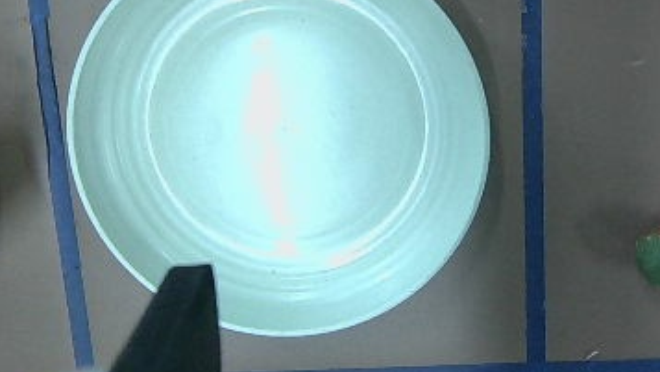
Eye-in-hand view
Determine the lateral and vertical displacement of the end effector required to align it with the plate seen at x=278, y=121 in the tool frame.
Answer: Left 8.4 cm; down 4.0 cm.
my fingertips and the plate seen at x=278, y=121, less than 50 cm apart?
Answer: Yes.
